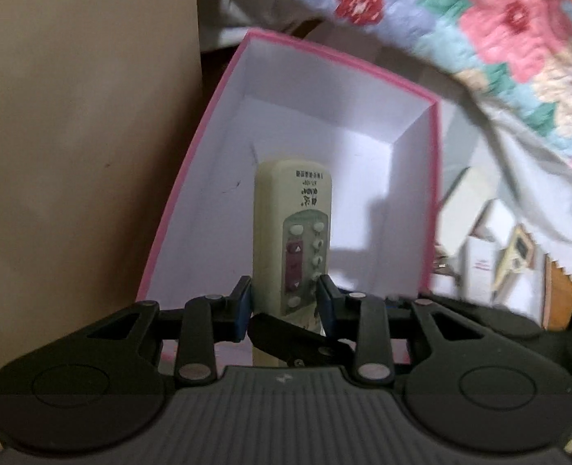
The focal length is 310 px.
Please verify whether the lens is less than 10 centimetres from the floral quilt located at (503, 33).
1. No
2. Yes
1.
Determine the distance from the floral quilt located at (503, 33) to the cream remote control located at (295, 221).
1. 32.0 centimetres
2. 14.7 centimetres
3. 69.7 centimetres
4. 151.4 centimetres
1.
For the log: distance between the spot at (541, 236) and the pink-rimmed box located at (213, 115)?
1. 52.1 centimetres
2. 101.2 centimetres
1.
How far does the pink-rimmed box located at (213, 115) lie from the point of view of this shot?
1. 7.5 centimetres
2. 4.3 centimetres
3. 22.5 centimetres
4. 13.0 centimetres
3.
